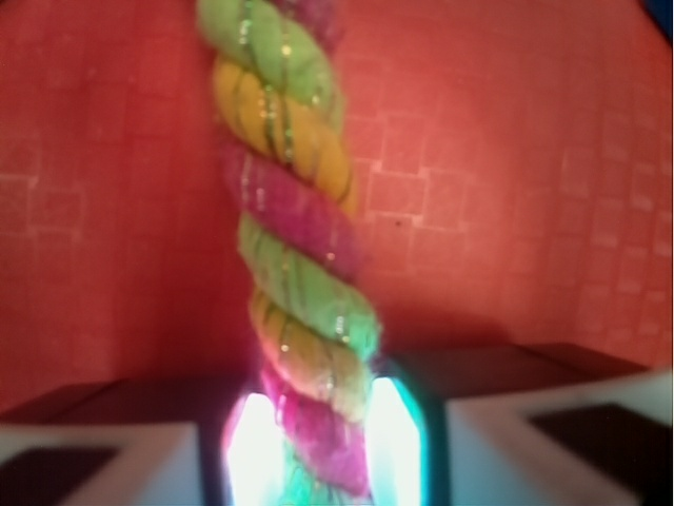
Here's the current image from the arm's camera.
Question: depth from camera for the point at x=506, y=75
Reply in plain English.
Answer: Depth: 0.067 meters.

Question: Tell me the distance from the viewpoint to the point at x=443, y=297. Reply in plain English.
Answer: 0.073 meters from the camera.

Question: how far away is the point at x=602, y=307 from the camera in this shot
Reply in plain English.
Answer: 0.076 meters from the camera.

